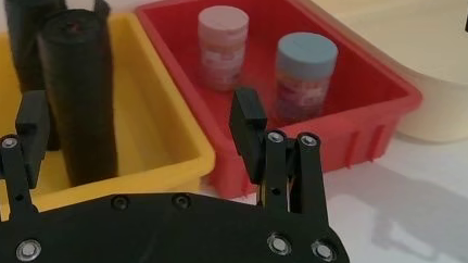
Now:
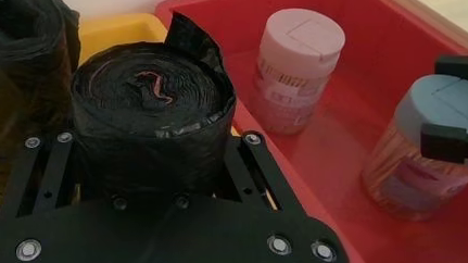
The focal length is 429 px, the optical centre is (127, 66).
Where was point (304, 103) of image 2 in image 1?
[227, 66]
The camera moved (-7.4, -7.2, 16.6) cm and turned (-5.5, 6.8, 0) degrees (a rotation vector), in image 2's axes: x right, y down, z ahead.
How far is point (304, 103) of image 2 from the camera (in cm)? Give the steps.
In image 1: (227, 66)
Lens distortion: small
With the camera's turn undone = (227, 66) rotated by (5.5, -6.8, 0) degrees = (175, 25)
Parallax in x = 175 - 304 = -129 px
Pixels from centre = 175 - 127 = 48 px
Depth = (focal length * move right - pixels from centre * move ahead) / parallax = (429 * (-7.4) - 48 * 16.6) / (-129) = (-3174.6 - 796.8) / (-129) = -3971.4 / (-129) = 30.8 cm
